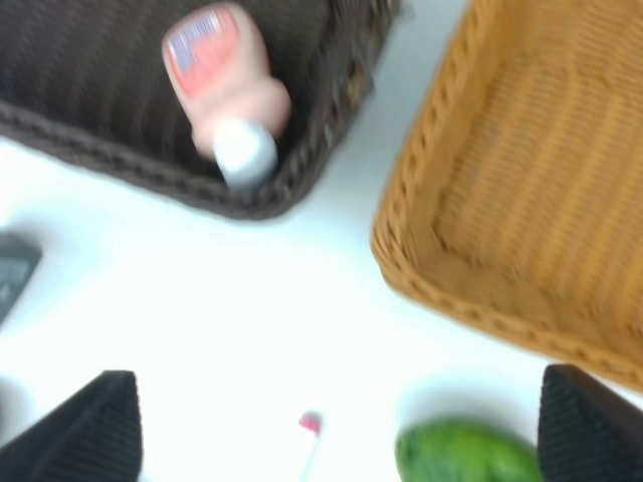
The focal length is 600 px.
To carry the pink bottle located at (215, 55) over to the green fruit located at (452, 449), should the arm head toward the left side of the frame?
no

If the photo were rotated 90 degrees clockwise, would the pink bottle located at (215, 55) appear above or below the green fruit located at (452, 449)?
above

